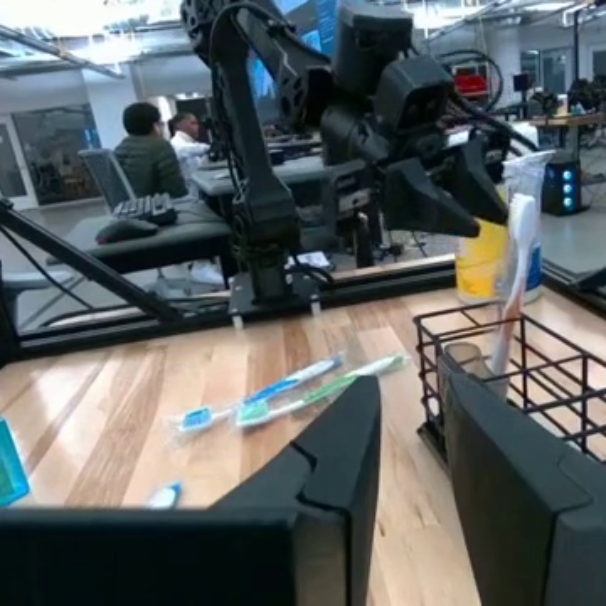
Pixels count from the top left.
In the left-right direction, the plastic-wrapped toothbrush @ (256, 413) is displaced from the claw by 4.2 in to the left.
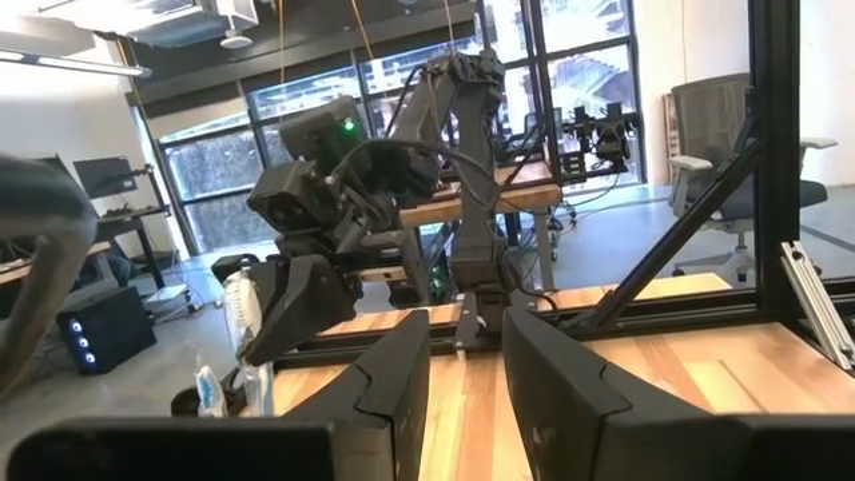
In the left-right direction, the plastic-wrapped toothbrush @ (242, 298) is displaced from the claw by 5.2 in to the left.
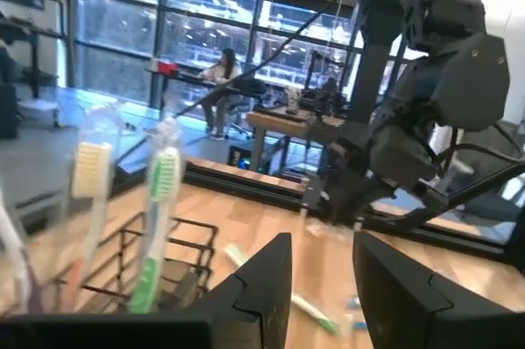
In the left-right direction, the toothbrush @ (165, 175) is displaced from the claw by 3.2 in to the left.
